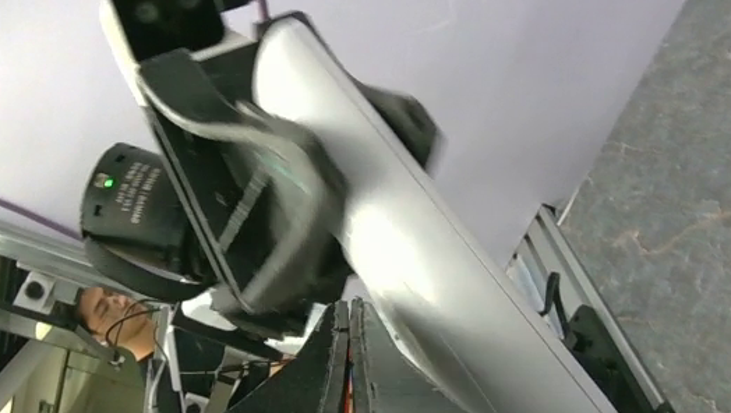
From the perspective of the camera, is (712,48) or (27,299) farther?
(27,299)

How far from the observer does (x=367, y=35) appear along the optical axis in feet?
2.228

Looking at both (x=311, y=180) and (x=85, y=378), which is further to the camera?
(x=85, y=378)

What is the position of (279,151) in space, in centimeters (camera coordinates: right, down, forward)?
(-2.1, -1.4, 15.2)

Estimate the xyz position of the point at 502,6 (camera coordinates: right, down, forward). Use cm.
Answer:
(14.8, -21.4, 66.4)

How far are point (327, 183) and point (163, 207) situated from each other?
175mm

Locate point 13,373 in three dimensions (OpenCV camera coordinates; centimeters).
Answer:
(-266.5, 126.2, 442.1)

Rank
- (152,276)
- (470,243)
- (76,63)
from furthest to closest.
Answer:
(76,63)
(152,276)
(470,243)

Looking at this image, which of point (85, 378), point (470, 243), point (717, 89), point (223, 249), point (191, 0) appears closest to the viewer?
point (470, 243)

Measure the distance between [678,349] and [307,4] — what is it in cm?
49.2

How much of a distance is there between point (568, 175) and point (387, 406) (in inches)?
27.72

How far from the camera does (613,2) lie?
65.7 cm

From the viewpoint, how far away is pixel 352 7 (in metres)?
0.668

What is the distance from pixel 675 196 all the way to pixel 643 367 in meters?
0.147

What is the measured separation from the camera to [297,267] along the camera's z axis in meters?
0.173

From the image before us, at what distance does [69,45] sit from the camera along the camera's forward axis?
0.689 meters

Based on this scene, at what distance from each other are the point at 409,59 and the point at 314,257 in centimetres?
55.1

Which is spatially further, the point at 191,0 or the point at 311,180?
the point at 191,0

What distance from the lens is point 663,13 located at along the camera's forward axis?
0.634 metres

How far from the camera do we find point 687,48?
0.572 meters

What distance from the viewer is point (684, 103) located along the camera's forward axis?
543mm

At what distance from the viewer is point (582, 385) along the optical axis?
0.116 metres

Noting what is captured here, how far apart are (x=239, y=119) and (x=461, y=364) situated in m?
0.098
